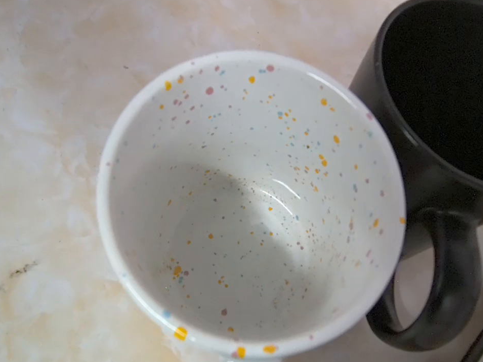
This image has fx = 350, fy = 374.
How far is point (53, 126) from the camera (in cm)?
20.4
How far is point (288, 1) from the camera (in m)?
0.26
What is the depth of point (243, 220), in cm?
18.8
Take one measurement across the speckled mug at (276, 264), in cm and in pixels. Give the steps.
True span ≈ 7.6 cm
Edges: (156, 321), (405, 204)
Span in the image = √((405 - 156)² + (321 - 204)²) = 275 px
